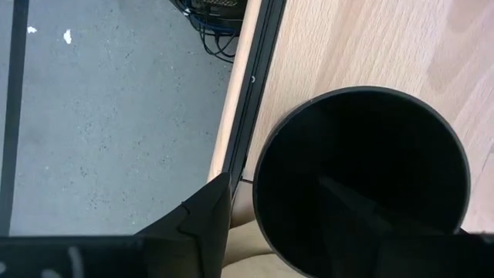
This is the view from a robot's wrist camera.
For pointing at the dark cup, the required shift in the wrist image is up.
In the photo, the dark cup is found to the right of the gripper.
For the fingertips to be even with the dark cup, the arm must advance 1.2 in.
